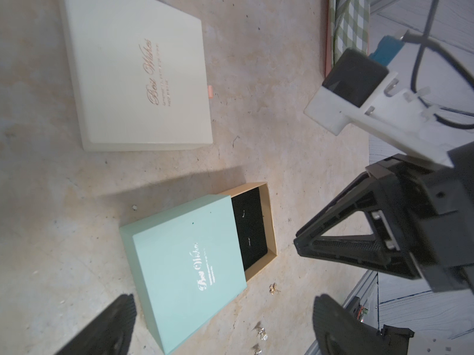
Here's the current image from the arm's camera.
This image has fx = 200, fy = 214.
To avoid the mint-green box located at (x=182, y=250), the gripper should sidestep right.
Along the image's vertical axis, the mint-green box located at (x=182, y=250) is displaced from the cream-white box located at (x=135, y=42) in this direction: down.
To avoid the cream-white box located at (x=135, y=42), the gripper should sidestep right.
